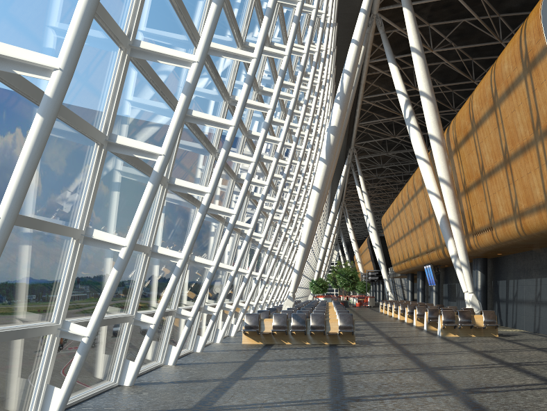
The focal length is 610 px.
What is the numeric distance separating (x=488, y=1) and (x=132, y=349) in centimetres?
3206

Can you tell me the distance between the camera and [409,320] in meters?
28.8

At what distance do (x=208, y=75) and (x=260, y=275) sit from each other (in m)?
10.3

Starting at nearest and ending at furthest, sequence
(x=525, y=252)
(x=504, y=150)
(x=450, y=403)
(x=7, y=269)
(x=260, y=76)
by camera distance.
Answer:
(x=7, y=269)
(x=450, y=403)
(x=260, y=76)
(x=504, y=150)
(x=525, y=252)

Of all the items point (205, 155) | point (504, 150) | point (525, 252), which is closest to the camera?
point (205, 155)

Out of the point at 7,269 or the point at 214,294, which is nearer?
the point at 7,269

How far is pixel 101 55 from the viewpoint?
6.91m

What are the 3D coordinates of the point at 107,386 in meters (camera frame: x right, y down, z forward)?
(-2.59, 2.80, 9.33)

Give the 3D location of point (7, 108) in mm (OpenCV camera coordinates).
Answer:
(-2220, -794, 5372)

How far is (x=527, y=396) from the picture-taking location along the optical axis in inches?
328

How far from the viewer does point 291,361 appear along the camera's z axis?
12.7 meters

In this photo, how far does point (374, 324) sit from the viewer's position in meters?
27.4

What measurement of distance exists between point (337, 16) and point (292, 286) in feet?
42.0

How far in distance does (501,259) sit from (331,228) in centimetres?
3094

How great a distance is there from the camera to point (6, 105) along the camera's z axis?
211 inches

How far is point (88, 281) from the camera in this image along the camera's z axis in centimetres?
781

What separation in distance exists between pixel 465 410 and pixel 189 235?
493 cm

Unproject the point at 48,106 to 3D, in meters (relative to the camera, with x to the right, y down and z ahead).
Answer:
(-1.57, -0.68, 4.51)

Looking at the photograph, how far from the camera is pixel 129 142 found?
7.31 m

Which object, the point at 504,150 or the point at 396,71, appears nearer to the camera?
the point at 504,150

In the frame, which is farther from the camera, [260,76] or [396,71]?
[396,71]

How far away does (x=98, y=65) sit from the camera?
272 inches

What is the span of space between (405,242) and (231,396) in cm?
3513
